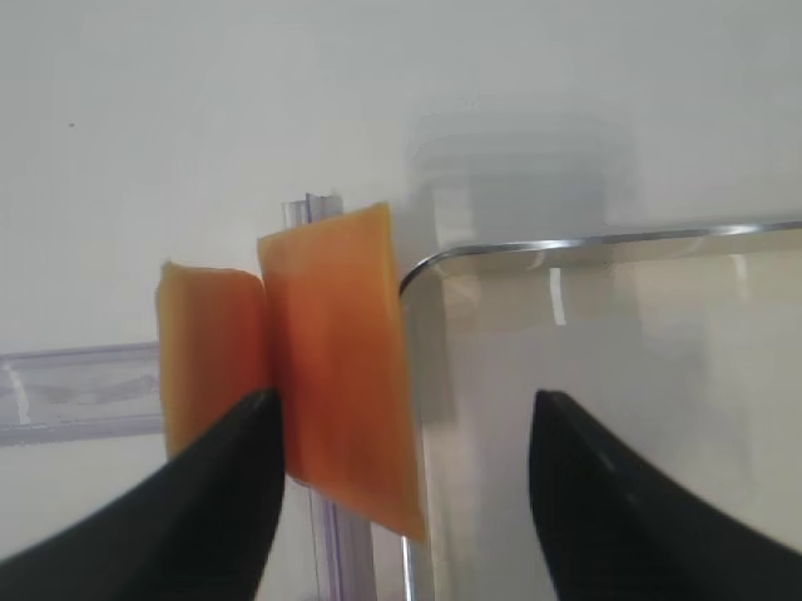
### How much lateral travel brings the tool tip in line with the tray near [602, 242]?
right 2.8 inches

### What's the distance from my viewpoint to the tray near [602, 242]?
8.7 inches

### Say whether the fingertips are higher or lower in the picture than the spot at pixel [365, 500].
higher

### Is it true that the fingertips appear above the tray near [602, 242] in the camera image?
no

